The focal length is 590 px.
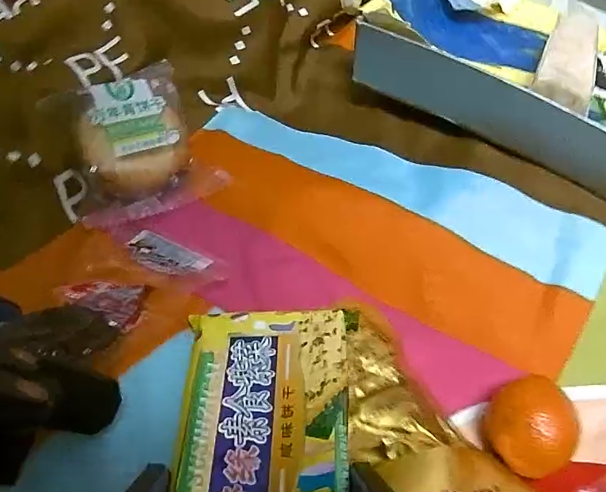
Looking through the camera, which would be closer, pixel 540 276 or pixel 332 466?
pixel 332 466

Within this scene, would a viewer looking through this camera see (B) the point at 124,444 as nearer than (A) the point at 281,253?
Yes

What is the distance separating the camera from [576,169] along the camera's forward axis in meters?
0.250

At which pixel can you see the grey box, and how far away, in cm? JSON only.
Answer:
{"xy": [556, 141], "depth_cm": 24.9}

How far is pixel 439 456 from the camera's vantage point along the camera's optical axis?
0.172m

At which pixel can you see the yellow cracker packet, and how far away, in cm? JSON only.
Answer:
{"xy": [252, 421], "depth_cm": 14.0}

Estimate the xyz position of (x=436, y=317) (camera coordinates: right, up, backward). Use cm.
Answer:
(5.0, -2.6, -21.9)

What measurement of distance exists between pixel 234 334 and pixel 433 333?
0.087m

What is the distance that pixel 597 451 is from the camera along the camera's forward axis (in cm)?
18.9

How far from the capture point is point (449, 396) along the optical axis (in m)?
0.204

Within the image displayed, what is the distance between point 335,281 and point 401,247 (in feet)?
0.100

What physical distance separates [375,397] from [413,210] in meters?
0.089

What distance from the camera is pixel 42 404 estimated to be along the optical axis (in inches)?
3.84

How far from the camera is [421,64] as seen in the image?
27.1 centimetres

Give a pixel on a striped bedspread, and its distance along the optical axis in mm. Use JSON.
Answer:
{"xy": [412, 254], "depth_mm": 232}

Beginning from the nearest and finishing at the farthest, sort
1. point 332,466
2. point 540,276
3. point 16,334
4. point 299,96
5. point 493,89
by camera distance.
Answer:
point 332,466 → point 16,334 → point 540,276 → point 493,89 → point 299,96

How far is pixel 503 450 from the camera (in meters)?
0.179

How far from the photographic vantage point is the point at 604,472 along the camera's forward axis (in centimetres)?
18.2

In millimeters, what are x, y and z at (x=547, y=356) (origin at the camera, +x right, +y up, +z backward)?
(94, -39, -210)

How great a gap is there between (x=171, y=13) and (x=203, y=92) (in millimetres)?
46
